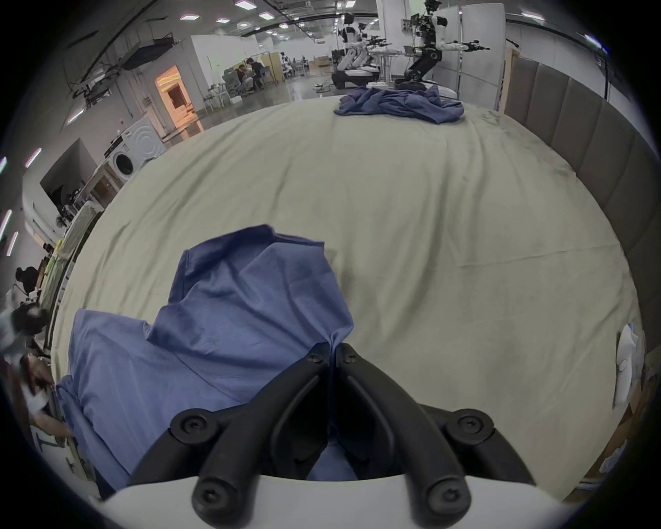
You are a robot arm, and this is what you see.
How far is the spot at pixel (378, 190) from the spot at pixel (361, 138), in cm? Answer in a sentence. As the crow flies, the spot at pixel (378, 190) to the spot at pixel (361, 138) is 16.0 centimetres.
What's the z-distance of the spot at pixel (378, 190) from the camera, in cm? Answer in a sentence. From the lens, the spot at pixel (378, 190) is about 20.9 centimetres away.
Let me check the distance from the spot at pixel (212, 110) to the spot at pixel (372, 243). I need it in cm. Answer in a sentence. Measured in 3D, the distance from the spot at pixel (212, 110) to the spot at pixel (372, 243) is 683.3 centimetres.
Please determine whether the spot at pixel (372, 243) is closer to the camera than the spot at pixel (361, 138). yep
